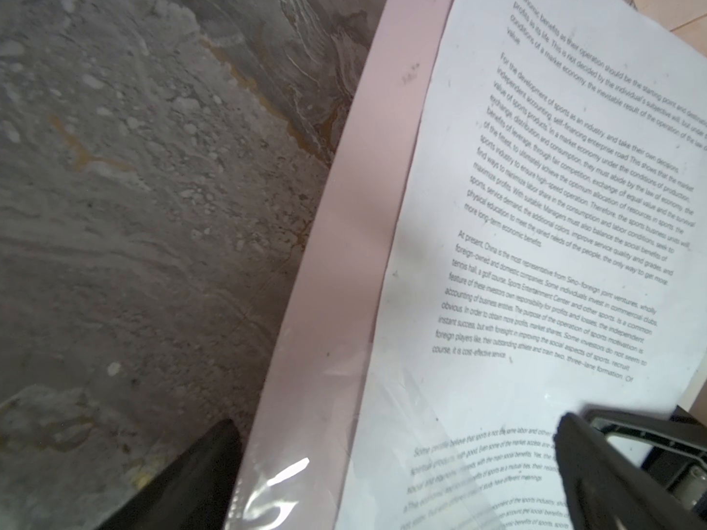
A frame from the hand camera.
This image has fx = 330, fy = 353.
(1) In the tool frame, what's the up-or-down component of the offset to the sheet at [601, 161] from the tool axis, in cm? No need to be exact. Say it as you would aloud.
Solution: five centimetres up
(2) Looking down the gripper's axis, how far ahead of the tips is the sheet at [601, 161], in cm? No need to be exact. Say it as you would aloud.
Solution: ten centimetres
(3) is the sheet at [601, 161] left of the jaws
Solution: no
